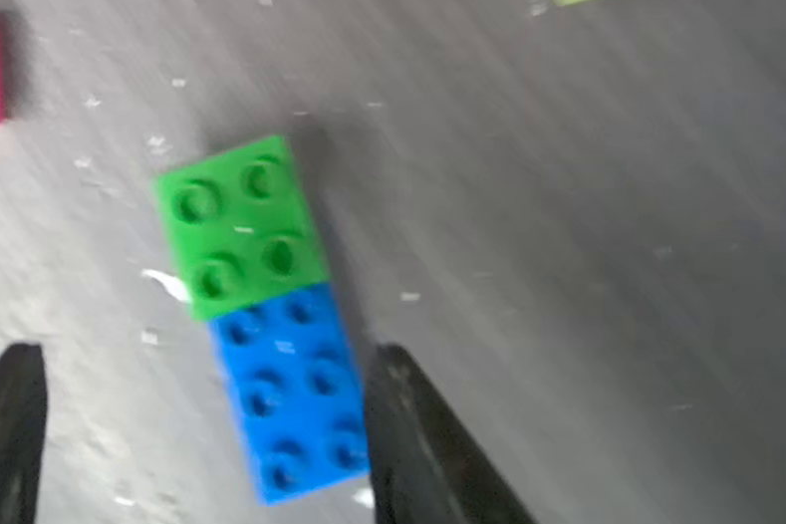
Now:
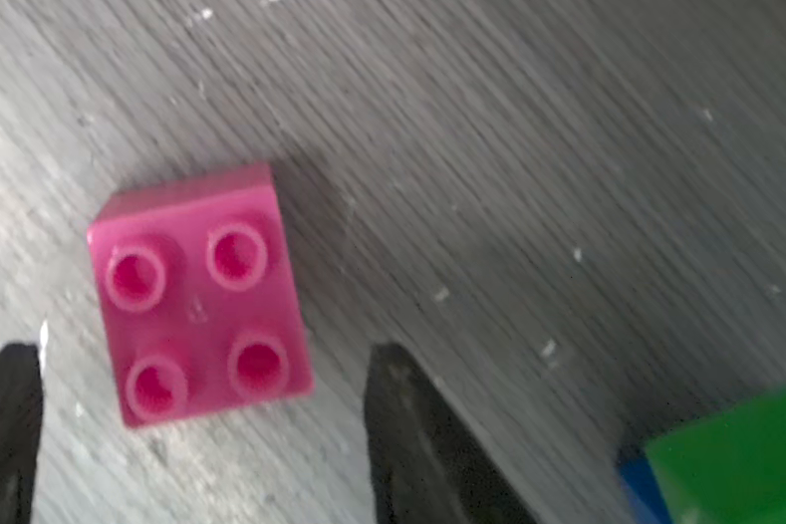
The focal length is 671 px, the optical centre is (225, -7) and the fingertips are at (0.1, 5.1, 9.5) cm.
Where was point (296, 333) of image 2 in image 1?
out of view
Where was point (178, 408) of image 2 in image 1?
out of view
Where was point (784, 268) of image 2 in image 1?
[304, 100]
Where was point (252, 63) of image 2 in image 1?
out of view
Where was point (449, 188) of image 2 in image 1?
[104, 36]
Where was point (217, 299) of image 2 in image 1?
out of view
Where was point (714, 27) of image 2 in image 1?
out of view
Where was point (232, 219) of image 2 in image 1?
out of view
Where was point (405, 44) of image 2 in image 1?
out of view
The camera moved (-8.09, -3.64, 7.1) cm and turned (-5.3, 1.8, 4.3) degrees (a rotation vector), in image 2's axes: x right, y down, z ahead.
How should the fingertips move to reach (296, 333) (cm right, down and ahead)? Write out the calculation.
Same point in image 1: out of view, so can't triangulate
Depth by eye ≈ 10.3 cm
Right of the camera ≈ 1.1 cm
Down from the camera ≈ 4.9 cm
From the fingertips = (right, down, depth) - fingertips = (1.1, 4.9, 10.3) - (0.1, 5.1, 9.5) = (1.0, -0.2, 0.8) cm
If I closed now, would that point be between the fingertips? maybe
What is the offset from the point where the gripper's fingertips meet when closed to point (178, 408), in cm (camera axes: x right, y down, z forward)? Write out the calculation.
Same point in image 1: out of view, so can't triangulate
Depth by eye ≈ 10.1 cm
Right of the camera ≈ -0.7 cm
Down from the camera ≈ 5.8 cm
From the fingertips = (right, down, depth) - fingertips = (-0.7, 5.8, 10.1) - (0.1, 5.1, 9.5) = (-0.8, 0.7, 0.6) cm
If I closed now, would that point be between the fingertips? yes
